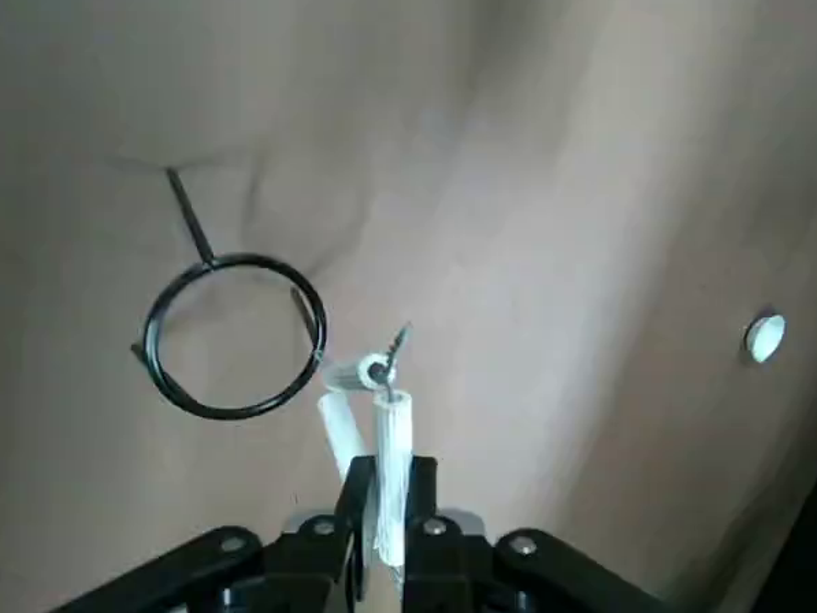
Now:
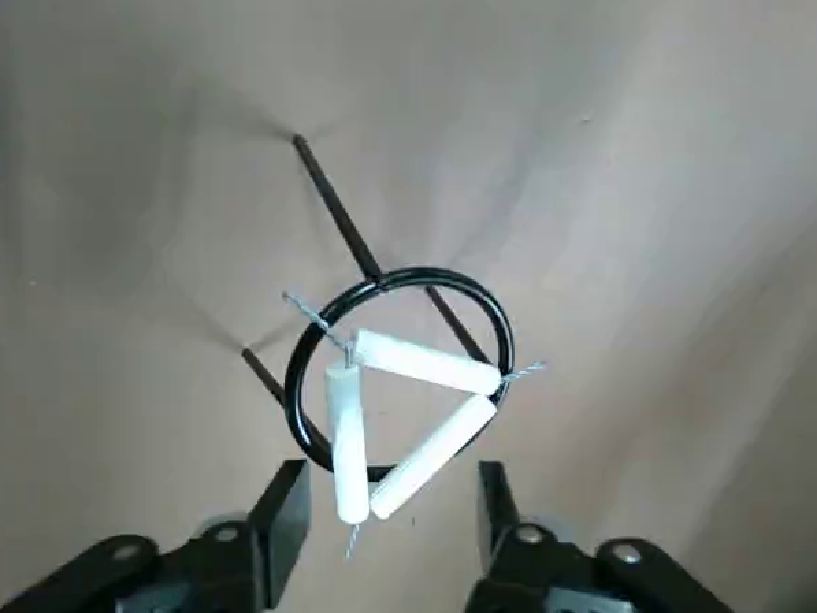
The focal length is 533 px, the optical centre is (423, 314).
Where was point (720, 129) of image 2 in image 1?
[528, 164]
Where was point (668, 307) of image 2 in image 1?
[506, 308]
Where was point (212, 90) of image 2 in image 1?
[98, 131]
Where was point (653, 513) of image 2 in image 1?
[520, 493]
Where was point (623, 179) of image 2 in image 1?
[451, 203]
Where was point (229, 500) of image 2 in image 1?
[120, 481]
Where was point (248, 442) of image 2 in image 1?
[136, 426]
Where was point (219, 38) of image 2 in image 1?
[103, 92]
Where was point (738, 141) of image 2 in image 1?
[544, 174]
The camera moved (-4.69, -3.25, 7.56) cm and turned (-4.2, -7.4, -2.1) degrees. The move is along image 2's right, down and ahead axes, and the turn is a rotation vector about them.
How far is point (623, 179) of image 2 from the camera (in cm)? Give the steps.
Match in image 1: (451, 203)
Lens distortion: small
Corrected for the turn = (451, 203) rotated by (4.2, 7.4, 2.1) degrees = (527, 162)
Parallax in x = 527 - 623 = -96 px
Pixels from centre = 527 - 423 = 104 px
Depth = (focal length * move right - pixels from centre * move ahead) / parallax = (533 * (-4.69) - 104 * 7.56) / (-96) = (-2499.77 - 786.24) / (-96) = -3286.01 / (-96) = 34.2 cm
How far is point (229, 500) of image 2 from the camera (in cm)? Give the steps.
Match in image 1: (120, 481)
Lens distortion: small
Corrected for the turn = (120, 481) rotated by (4.2, 7.4, 2.1) degrees = (205, 421)
Parallax in y = 421 - 500 = -79 px
Pixels from centre = 421 - 314 = 107 px
Depth = (focal length * move down - pixels from centre * move ahead) / parallax = (533 * (-3.25) - 107 * 7.56) / (-79) = (-1732.25 - 808.92) / (-79) = -2541.17 / (-79) = 32.2 cm
